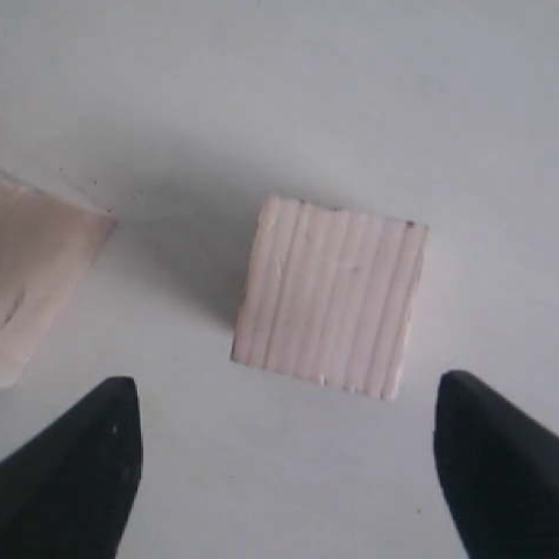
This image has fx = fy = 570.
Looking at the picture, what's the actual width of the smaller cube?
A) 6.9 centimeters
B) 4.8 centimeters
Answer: B)
